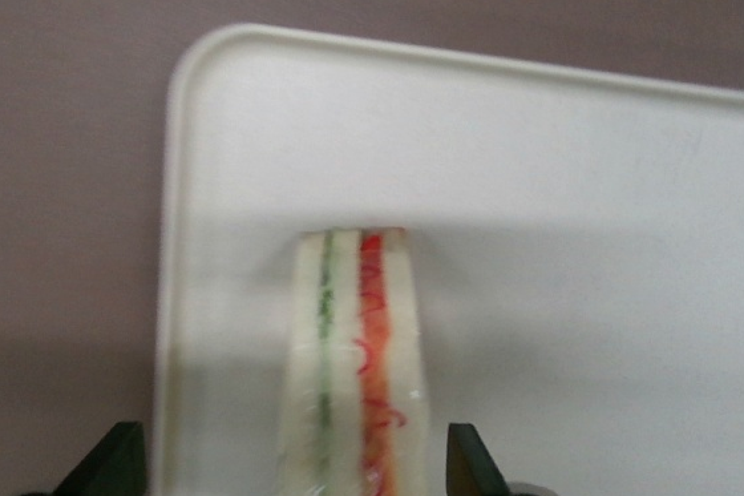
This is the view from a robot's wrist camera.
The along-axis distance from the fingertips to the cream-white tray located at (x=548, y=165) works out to 3.3 in.
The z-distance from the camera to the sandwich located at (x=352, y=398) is 7.1 in.
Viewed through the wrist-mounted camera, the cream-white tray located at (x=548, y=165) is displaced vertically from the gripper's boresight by 3.3 in up.
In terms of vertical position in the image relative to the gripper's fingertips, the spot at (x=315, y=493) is further down.
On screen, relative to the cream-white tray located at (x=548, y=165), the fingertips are lower.
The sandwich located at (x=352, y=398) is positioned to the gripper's right.
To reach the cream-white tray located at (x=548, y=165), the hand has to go right.
